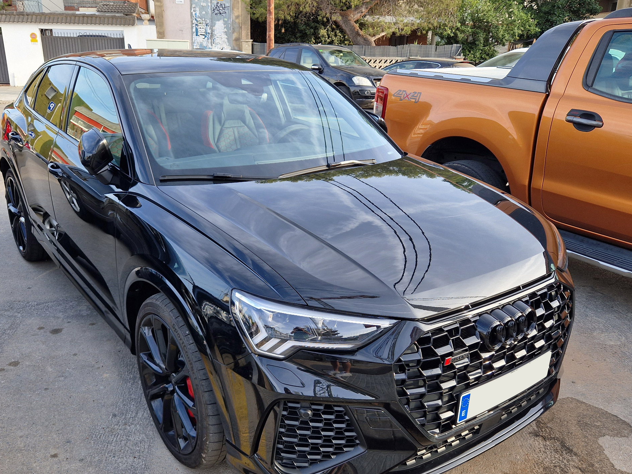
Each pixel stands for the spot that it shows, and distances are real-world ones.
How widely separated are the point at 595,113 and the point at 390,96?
1797 millimetres

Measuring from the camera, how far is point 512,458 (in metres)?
2.65

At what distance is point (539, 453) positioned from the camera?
269 cm

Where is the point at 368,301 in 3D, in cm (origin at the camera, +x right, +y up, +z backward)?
(18, -22, -194)

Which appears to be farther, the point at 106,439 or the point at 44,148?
the point at 44,148

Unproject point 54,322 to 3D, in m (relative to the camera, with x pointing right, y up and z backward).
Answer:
(-1.74, -0.57, -3.75)

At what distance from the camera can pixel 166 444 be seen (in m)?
2.54

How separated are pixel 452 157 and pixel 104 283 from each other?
3.15 metres

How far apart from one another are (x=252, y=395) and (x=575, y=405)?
77.4 inches

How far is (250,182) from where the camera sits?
2717 mm

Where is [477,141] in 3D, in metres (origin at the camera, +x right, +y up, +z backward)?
(1.25, 0.74, -4.61)

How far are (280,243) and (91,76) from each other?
6.09 feet

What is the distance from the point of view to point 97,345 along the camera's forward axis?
3488mm

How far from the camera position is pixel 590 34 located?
13.7ft

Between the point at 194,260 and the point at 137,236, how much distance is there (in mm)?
488

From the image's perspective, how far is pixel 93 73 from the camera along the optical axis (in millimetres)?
3269

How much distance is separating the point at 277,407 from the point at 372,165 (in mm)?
1615

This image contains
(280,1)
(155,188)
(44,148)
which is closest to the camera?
(155,188)

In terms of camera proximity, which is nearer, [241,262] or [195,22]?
[241,262]

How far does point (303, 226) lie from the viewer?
232 centimetres

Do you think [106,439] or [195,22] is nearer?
[106,439]

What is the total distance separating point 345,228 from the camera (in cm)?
234

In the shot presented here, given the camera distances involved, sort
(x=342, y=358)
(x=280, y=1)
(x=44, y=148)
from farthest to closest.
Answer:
(x=280, y=1) > (x=44, y=148) > (x=342, y=358)
